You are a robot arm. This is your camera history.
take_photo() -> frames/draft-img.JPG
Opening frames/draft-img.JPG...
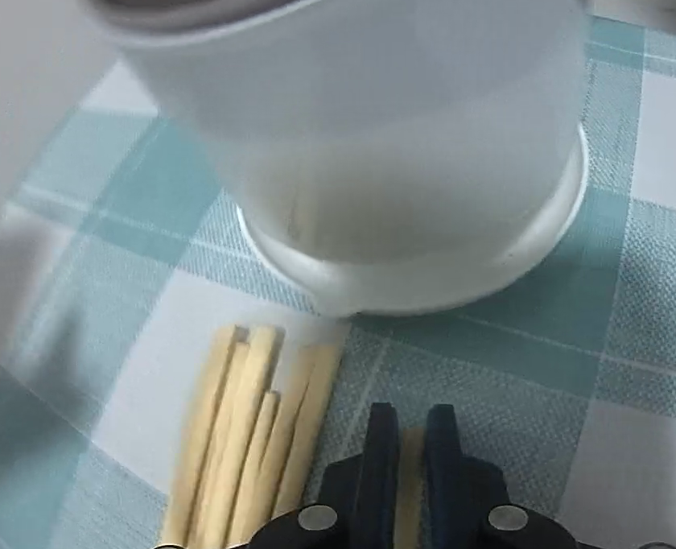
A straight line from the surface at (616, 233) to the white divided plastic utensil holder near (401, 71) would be ten centimetres long.
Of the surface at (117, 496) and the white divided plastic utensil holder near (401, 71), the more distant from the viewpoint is the surface at (117, 496).
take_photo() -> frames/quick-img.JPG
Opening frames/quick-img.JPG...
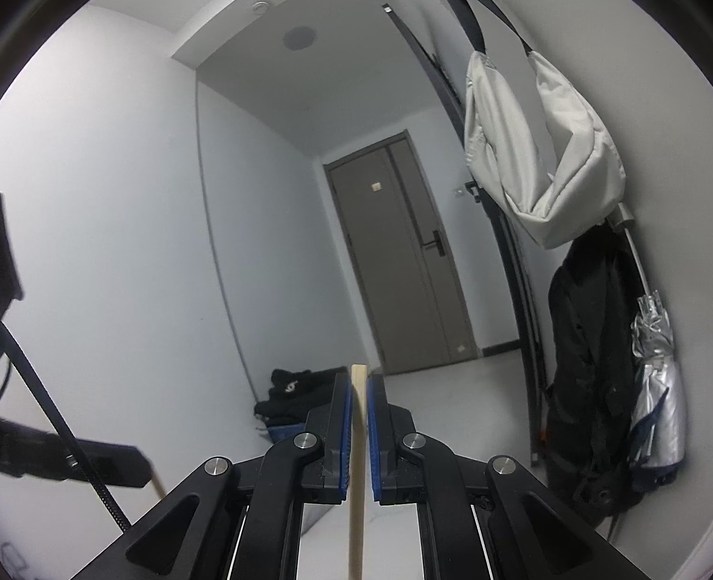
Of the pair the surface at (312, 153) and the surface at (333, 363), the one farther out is the surface at (312, 153).
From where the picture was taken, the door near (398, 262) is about two hundred forty-four centimetres away.
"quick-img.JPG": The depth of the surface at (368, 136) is two hundred forty-one centimetres.
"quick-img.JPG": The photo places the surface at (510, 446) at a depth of ninety-five centimetres.
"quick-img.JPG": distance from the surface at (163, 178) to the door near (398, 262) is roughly one hundred eighty-nine centimetres
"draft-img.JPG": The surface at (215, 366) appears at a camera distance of fifteen centimetres.
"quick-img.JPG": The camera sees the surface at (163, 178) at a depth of one hundred five centimetres.
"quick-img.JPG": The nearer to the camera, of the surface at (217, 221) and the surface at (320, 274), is the surface at (217, 221).
